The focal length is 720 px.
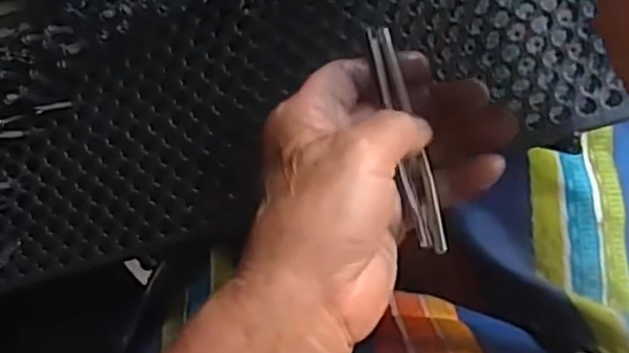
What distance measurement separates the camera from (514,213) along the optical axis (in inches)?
18.19

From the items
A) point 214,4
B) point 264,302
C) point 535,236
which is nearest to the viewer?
point 264,302

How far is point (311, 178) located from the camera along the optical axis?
271mm

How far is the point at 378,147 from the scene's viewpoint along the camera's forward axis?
28.2cm

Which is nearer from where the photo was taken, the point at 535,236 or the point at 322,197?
the point at 322,197

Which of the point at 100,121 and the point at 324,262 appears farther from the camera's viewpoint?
the point at 100,121

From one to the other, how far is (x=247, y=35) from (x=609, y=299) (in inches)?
10.21

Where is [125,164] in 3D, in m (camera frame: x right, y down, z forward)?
(-0.100, -0.006, 0.369)

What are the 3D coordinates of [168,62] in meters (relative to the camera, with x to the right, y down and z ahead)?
(-0.076, -0.059, 0.362)

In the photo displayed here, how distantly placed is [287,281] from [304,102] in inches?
3.29

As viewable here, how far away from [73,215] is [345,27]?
172 mm

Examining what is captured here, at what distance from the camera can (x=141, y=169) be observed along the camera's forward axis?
14.57 inches

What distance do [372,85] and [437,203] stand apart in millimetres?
62

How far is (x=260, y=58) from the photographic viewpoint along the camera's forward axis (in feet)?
1.194

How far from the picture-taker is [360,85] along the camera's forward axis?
337 millimetres

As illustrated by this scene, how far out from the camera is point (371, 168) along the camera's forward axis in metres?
0.275

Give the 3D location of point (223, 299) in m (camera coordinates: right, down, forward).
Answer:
(-0.034, 0.046, 0.265)

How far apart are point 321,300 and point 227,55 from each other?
15.2 centimetres

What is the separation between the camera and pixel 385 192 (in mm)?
280

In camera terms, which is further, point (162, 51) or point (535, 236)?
point (535, 236)

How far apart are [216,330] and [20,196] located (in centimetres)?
17.0

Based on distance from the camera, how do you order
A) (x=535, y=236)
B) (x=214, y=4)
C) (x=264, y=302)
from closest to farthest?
(x=264, y=302)
(x=214, y=4)
(x=535, y=236)

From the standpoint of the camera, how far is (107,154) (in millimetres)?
368
